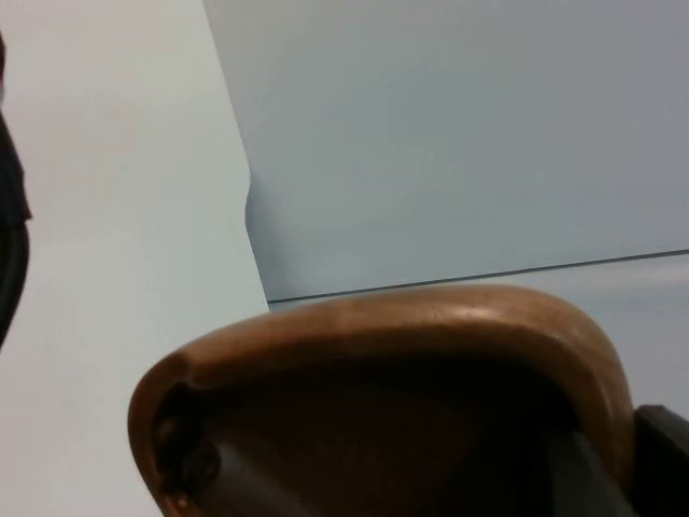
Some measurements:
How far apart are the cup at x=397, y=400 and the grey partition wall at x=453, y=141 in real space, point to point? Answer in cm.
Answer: Measured in 3D, the distance from the cup at x=397, y=400 to the grey partition wall at x=453, y=141 is 45.4 cm.
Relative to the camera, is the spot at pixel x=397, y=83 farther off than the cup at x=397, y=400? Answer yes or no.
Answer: yes
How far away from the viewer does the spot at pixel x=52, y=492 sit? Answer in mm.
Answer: The spot at pixel x=52, y=492 appears at a camera distance of 427 mm.
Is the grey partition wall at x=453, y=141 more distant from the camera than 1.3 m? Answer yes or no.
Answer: no
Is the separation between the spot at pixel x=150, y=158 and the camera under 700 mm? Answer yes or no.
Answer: yes
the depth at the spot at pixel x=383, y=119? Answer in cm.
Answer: From the viewpoint of this photo, the spot at pixel x=383, y=119 is 55.9 cm away.
